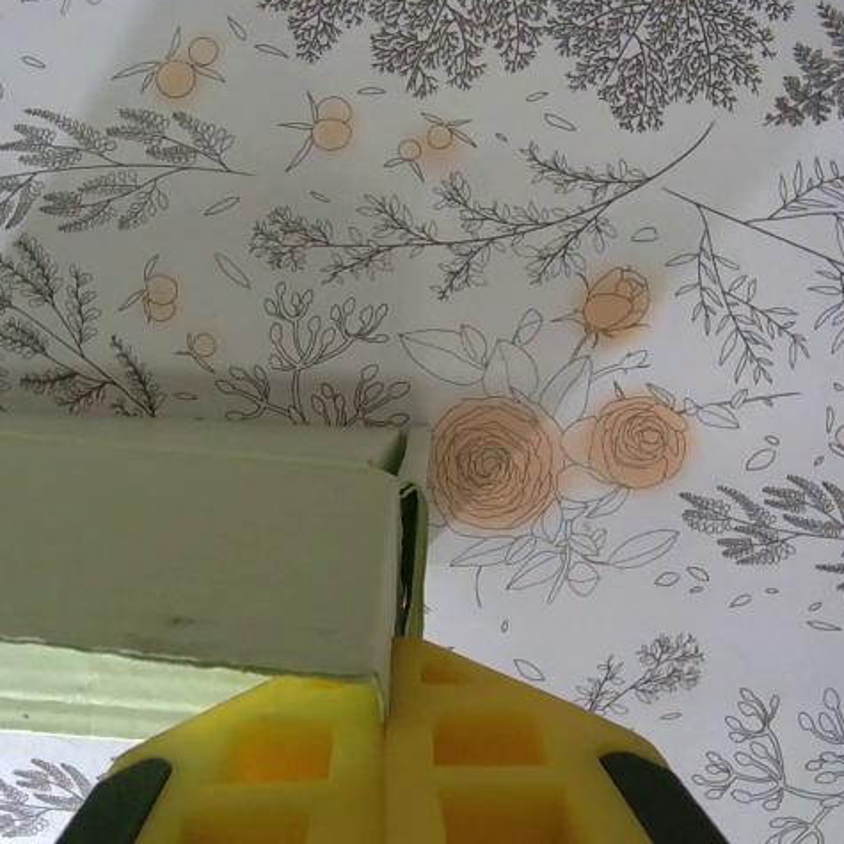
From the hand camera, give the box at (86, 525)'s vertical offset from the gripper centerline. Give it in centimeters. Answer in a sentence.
I'd say 1.9 cm up.
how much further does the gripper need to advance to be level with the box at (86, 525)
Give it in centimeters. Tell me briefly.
About 0.9 cm.
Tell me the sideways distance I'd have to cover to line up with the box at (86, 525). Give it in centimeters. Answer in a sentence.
My estimate is 4.0 cm to the left.
